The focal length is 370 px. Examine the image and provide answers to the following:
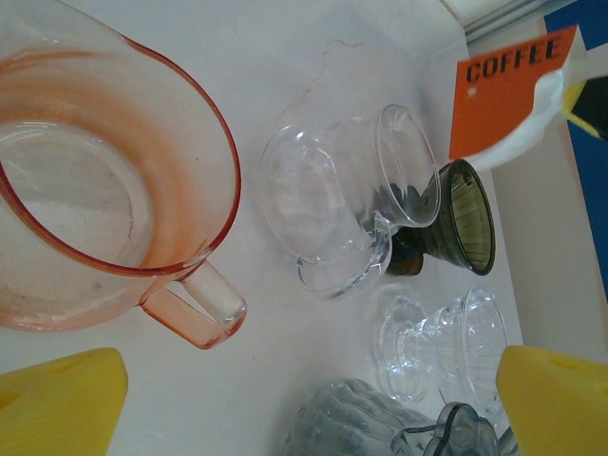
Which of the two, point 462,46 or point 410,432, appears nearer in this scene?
point 410,432

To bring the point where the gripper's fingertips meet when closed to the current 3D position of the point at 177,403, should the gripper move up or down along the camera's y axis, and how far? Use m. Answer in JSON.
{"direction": "down", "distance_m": 0.056}

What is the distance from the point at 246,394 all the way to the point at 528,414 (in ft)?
0.569

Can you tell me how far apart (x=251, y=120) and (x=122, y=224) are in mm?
122

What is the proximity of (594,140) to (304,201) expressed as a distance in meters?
0.626

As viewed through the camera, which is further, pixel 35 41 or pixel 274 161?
pixel 274 161

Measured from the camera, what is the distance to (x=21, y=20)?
0.103 metres

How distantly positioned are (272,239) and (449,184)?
0.154 metres

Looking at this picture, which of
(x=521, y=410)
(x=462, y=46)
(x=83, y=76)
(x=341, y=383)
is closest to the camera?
(x=521, y=410)

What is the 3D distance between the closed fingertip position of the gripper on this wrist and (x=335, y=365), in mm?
205

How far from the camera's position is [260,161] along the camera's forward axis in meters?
0.265

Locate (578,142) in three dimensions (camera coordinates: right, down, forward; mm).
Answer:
(482, -149, 651)

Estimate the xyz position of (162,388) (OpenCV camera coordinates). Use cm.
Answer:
(-7.2, 8.1, 18.7)

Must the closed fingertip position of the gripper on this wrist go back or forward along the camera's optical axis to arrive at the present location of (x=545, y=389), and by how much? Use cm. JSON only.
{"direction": "back", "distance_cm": 1.7}

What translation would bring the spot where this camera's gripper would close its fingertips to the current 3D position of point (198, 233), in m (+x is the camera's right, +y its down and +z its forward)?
(-0.048, -0.032, 0.068)

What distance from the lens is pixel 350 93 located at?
37.3 cm

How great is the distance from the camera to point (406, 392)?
34.7 cm

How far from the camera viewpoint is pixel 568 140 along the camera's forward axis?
2.168 ft

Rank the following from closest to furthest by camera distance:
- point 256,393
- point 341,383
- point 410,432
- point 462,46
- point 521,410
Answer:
point 521,410
point 410,432
point 256,393
point 341,383
point 462,46

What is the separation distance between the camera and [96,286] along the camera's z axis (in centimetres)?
16.8

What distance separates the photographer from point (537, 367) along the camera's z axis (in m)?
0.079

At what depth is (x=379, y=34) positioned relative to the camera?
17.65 inches

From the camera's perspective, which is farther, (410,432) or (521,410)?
(410,432)

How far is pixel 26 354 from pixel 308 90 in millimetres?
269

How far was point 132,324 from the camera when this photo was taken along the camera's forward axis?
0.182 m

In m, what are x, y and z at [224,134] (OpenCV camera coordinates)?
(-0.029, -0.034, 0.136)

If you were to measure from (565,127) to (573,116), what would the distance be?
13.11 inches
